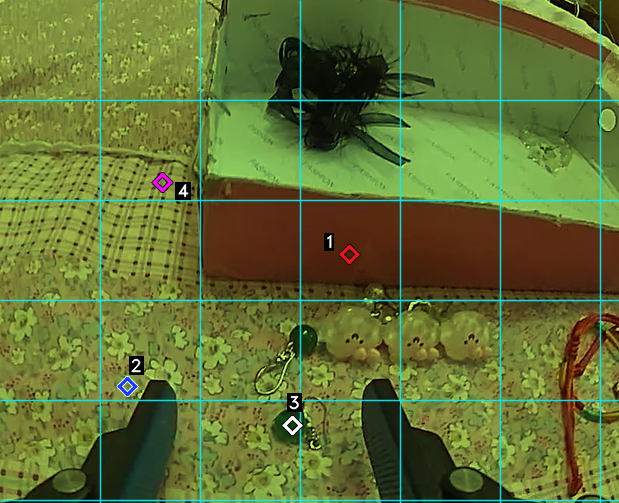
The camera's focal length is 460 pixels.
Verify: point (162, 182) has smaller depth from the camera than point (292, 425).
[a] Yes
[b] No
b
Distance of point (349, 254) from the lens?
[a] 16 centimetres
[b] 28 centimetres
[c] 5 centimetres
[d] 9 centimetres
a
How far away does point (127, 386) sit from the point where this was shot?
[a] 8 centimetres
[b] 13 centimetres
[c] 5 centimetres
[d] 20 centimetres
b
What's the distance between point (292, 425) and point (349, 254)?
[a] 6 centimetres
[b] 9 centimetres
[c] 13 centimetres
a
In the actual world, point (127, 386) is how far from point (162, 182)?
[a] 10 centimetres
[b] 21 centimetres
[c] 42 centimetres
a
